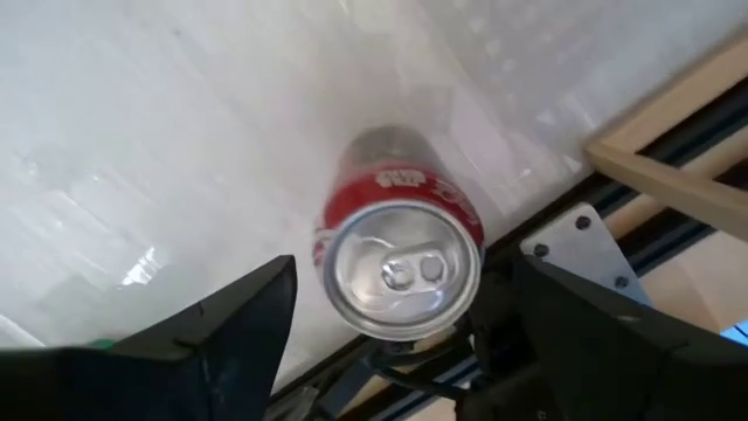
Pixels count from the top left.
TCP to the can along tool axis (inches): 1.2
